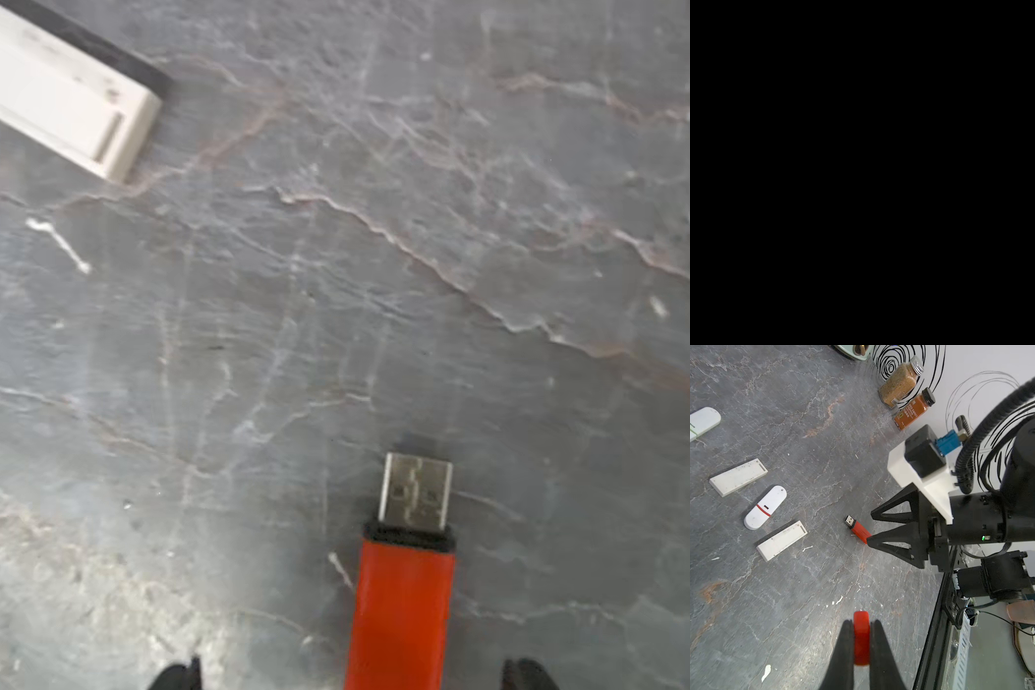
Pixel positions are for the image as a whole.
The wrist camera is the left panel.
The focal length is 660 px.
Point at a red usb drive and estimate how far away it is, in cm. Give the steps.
Pixel: (396, 656)
Opposite edges: (355, 607), (449, 618)
Apparent span = sqrt((449 - 355)**2 + (618 - 607)**2) = 95 px
Physical span ~ 1.7 cm
Depth = focal length * physical span / apparent span = 660 * 1.7 / 95 = 11.8 cm
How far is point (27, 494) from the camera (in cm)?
13.0
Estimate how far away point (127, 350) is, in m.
0.129
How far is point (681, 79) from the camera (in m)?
0.124
